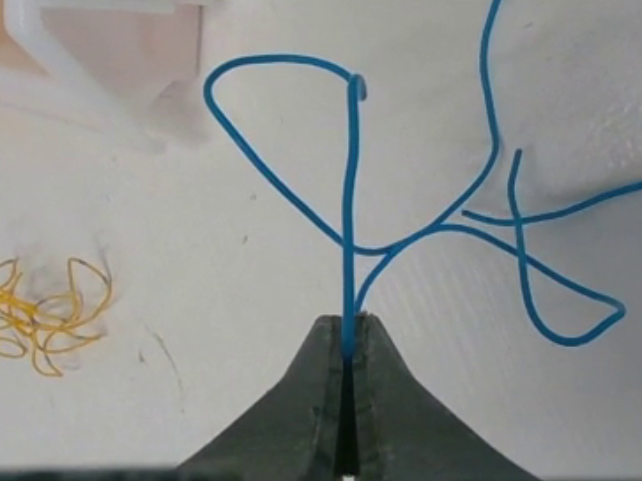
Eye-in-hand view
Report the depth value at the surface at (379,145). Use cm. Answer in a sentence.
From the viewpoint of this photo, the surface at (379,145) is 25 cm away.
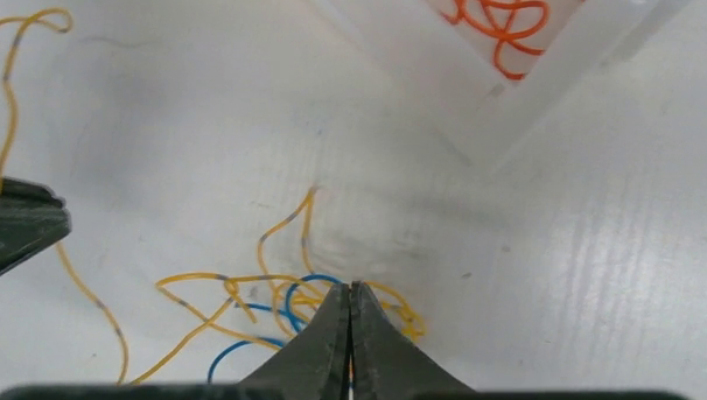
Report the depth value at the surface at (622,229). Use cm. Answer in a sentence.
From the viewpoint of this photo, the surface at (622,229) is 17 cm away.
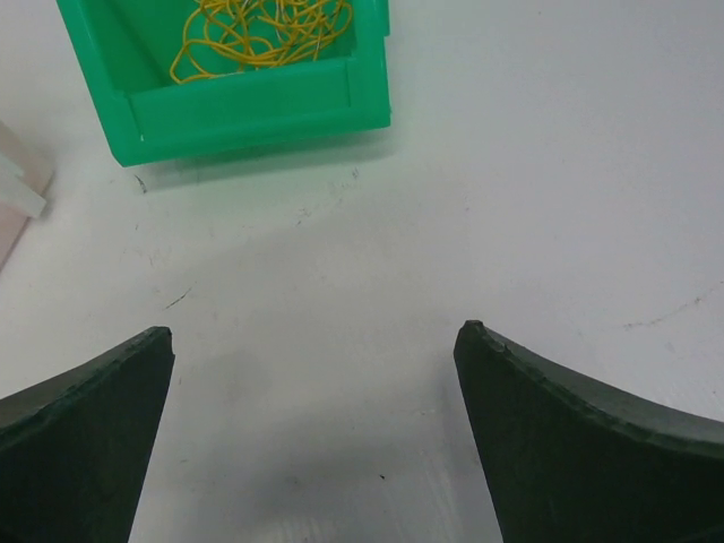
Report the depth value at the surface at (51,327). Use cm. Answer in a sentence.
From the viewpoint of this photo, the surface at (51,327) is 21 cm away.
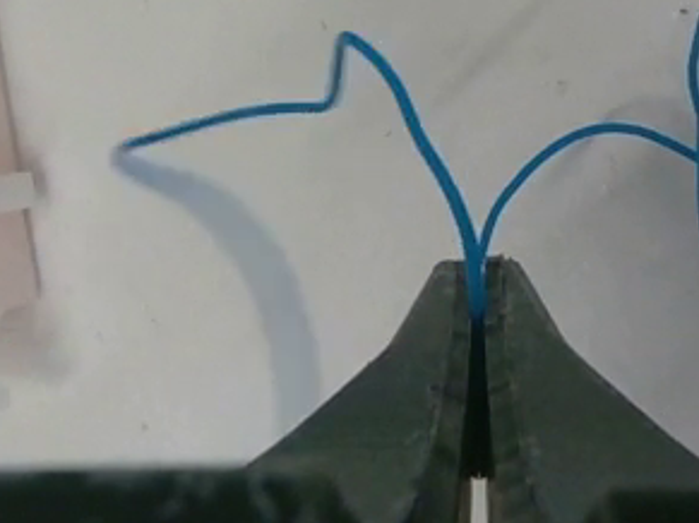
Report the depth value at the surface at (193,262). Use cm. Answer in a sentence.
From the viewpoint of this photo, the surface at (193,262) is 28 cm away.
